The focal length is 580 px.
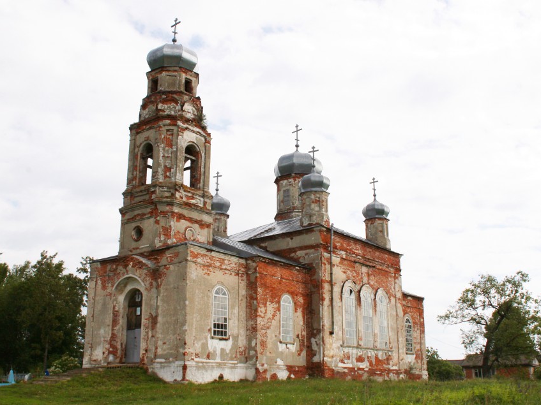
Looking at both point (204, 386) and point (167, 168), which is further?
point (167, 168)

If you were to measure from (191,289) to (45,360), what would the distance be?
19029 mm

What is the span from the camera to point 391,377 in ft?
81.9

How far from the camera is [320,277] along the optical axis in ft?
72.7

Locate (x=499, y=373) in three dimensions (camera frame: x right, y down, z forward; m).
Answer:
(15.65, 11.72, 39.91)

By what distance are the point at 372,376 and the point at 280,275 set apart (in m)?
6.50

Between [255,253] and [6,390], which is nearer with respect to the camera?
[6,390]

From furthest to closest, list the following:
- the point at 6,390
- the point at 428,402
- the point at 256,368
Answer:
1. the point at 256,368
2. the point at 6,390
3. the point at 428,402

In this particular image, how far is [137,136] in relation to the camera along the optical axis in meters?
21.3

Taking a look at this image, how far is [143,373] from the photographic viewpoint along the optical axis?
1776 centimetres

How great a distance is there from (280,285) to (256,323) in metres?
2.00

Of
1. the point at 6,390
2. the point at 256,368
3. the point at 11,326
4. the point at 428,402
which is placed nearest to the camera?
the point at 428,402

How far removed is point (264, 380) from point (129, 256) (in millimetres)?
6091

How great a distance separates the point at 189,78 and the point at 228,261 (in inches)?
283

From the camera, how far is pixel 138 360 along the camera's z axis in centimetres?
1890

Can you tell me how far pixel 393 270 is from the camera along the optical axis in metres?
26.9

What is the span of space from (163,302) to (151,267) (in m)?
1.27

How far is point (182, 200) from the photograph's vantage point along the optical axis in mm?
20139

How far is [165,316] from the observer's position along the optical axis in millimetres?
18248

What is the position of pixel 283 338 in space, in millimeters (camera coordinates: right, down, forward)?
(477, 4839, 20735)

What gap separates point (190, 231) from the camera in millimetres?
20342

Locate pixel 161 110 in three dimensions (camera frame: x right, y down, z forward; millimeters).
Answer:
(-3938, -3315, 21013)
